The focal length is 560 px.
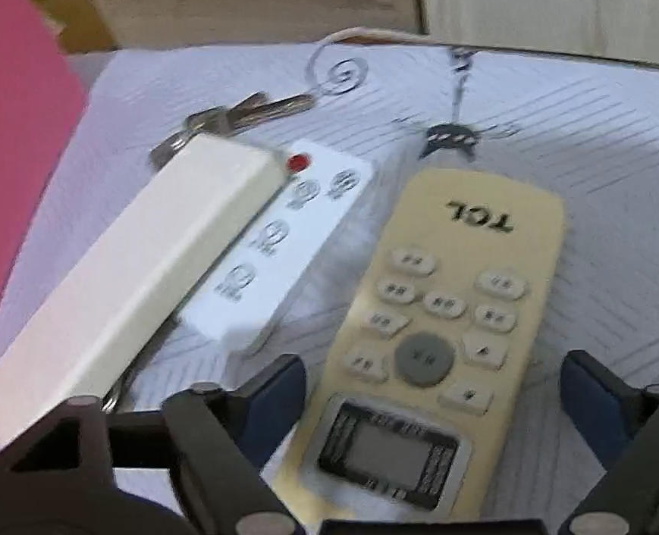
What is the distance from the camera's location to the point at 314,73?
9.88 inches

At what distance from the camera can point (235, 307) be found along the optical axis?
194 mm

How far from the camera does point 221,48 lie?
281 millimetres

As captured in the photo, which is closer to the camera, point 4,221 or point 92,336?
point 92,336

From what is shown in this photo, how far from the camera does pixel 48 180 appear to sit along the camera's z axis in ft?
0.868

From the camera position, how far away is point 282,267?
7.73 inches

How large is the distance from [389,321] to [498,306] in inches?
1.26

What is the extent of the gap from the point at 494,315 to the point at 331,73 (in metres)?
0.145

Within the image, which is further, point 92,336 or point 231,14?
point 231,14

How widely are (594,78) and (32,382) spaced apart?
0.250 m

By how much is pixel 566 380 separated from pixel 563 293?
48 mm

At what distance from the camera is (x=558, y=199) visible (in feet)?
0.554

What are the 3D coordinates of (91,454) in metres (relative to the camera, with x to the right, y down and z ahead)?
(-0.036, 0.027, 0.075)

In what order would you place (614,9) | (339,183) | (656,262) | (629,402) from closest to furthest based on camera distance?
(629,402) → (656,262) → (339,183) → (614,9)

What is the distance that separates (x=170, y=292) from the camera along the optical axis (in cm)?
18.7

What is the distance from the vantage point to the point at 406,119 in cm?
22.3

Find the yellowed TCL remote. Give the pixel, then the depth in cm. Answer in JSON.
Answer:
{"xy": [440, 319], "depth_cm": 16.1}

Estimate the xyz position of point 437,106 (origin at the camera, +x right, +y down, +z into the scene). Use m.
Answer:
(0.044, -0.066, 0.223)
